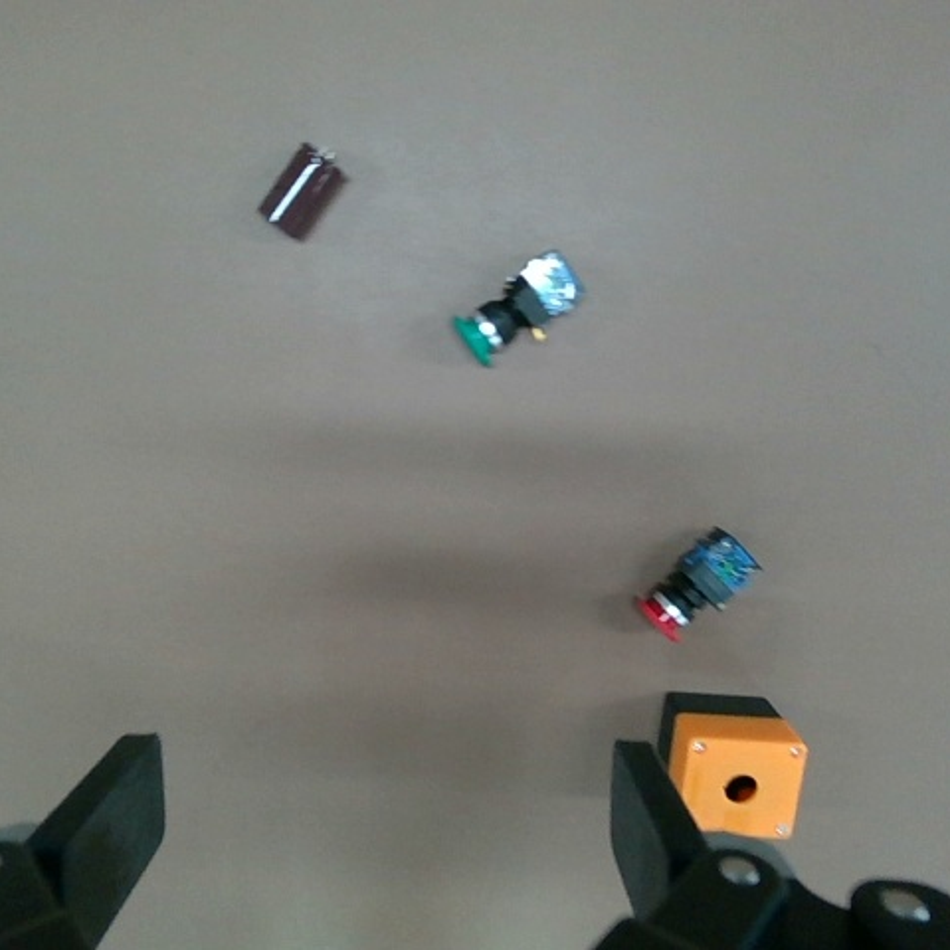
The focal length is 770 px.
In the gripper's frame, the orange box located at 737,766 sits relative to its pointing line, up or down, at 6.6 inches down.
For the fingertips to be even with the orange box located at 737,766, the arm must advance 12.4 inches.
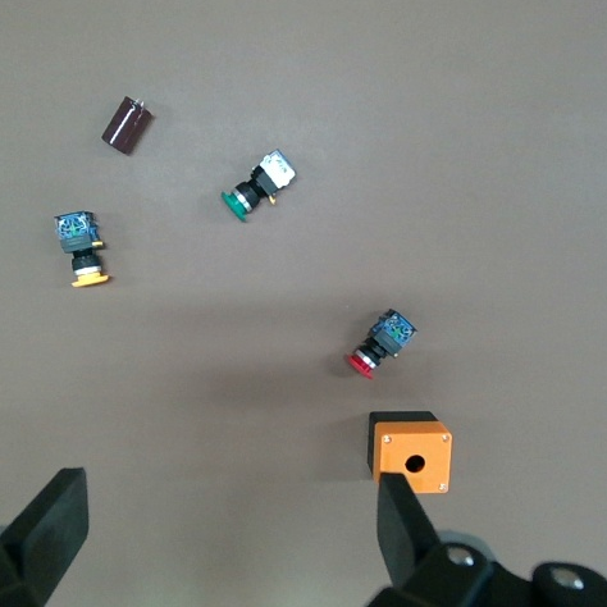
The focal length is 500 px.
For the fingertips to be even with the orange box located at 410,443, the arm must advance 14.0 inches.
